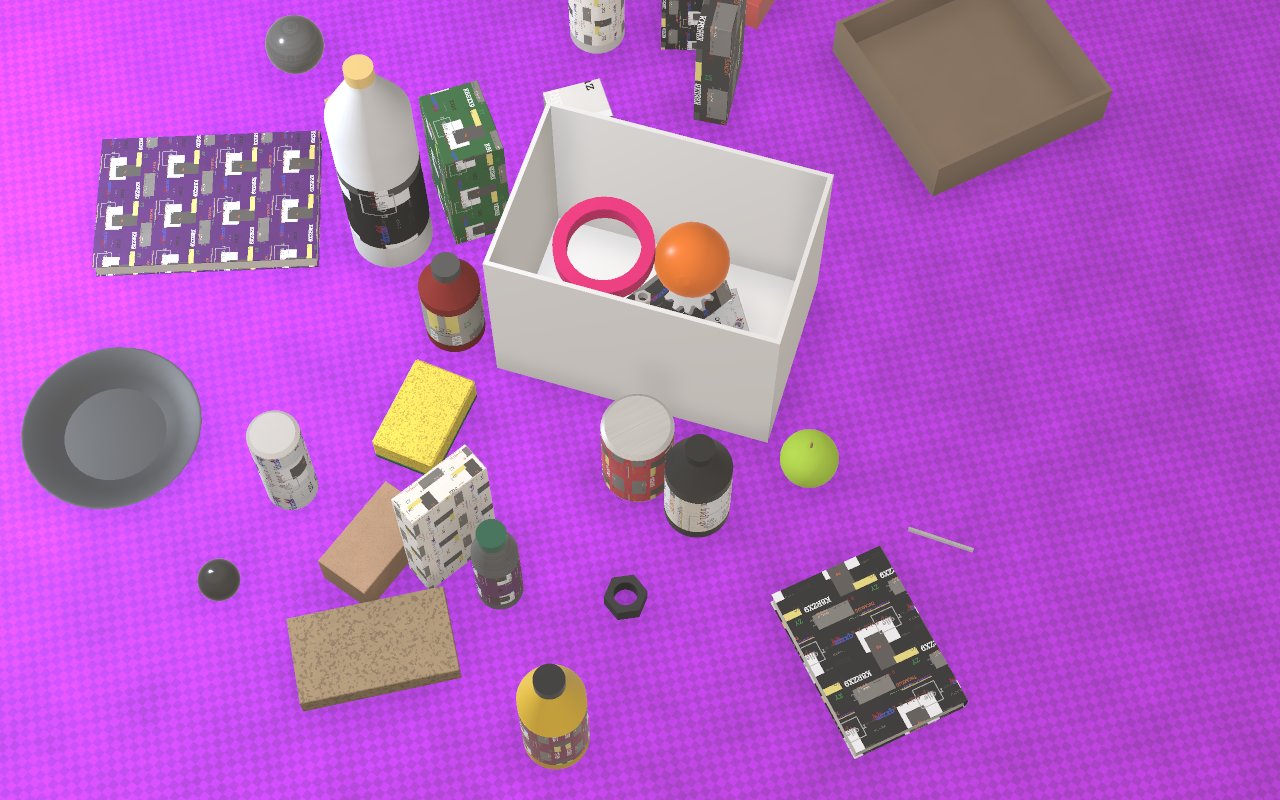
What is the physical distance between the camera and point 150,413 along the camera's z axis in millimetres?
2162

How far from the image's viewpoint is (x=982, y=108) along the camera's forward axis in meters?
2.332

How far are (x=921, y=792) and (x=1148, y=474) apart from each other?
42.4 cm

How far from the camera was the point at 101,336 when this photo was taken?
7.242 ft

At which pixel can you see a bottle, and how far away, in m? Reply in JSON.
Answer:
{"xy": [496, 565], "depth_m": 1.970}

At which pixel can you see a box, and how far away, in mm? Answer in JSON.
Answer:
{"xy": [373, 648], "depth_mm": 2023}

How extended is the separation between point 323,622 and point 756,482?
46.6 cm

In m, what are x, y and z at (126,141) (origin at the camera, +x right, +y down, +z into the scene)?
(-0.575, -0.290, 2.295)

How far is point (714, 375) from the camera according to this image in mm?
2051

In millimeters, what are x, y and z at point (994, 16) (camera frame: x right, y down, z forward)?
(414, -447, 2389)

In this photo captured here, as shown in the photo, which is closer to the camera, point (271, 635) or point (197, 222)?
point (271, 635)

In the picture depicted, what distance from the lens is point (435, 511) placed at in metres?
1.935

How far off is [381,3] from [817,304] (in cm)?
64.0

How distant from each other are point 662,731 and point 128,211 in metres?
0.828

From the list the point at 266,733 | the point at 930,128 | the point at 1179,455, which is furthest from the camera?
the point at 930,128

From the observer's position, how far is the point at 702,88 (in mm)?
2271

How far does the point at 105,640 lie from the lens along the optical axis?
2.054m

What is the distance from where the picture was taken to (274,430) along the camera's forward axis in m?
2.008

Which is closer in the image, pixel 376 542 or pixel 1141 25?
pixel 376 542
